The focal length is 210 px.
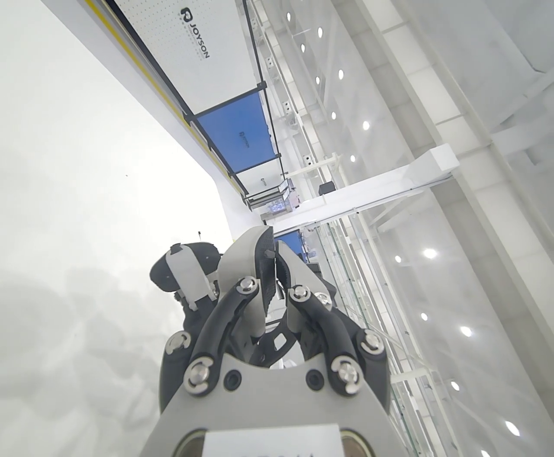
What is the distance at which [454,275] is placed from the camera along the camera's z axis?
111.65 inches

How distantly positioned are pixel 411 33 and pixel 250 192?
11.021 ft

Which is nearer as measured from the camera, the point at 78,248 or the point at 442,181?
the point at 78,248

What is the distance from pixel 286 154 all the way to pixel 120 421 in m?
5.230

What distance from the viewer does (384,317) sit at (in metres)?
4.906

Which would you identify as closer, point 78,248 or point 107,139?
point 78,248

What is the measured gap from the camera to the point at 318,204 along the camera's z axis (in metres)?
3.106

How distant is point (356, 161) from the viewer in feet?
13.627

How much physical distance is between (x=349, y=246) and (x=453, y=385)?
131.12 inches

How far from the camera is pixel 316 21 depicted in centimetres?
378.5

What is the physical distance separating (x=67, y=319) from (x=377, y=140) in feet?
13.736

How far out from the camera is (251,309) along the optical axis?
0.300 feet

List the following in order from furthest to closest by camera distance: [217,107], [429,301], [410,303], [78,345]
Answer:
1. [410,303]
2. [429,301]
3. [217,107]
4. [78,345]

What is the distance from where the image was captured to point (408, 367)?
14.353 ft

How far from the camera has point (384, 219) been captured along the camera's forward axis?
415.5cm

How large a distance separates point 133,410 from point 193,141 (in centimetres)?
264.2

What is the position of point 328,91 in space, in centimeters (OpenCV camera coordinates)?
(119.0, -320.8, 417.7)

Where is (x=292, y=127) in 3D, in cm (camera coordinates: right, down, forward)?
(48.7, -280.1, 485.6)

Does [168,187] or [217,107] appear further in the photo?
[217,107]

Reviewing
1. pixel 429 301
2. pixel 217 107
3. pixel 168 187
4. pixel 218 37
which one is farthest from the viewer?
pixel 429 301

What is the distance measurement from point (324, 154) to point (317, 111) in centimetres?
104.6

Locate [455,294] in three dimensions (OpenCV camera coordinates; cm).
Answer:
(275.4, 80.7, 289.5)

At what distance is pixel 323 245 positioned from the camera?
219.36 inches
